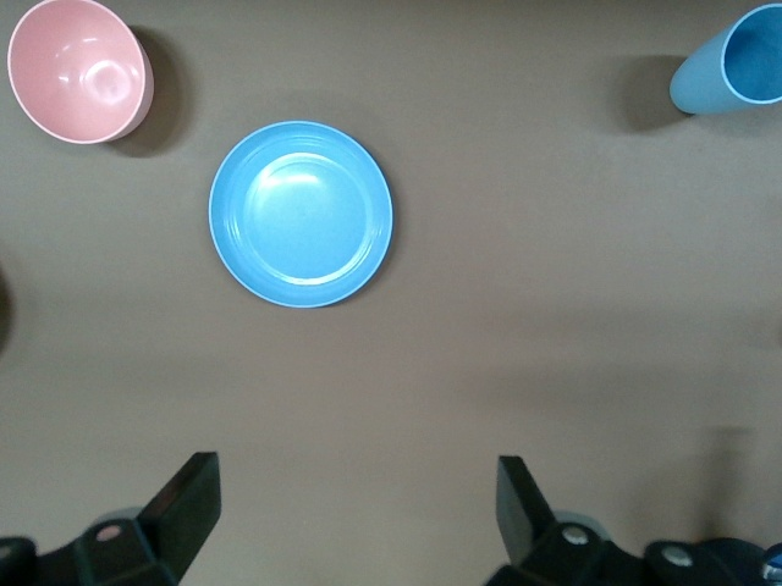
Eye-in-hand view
Query: What move in the plane perpendicular to the gripper's axis makes the tool tip face the blue plate @ 299,200 head-on in cm? Roughly is fine. Positive means left and down.
Result: 9, -12
Query: Along the approach direction, how far must the gripper still advance to reach the blue plate @ 299,200 in cm? Roughly is fine.
Result: 38
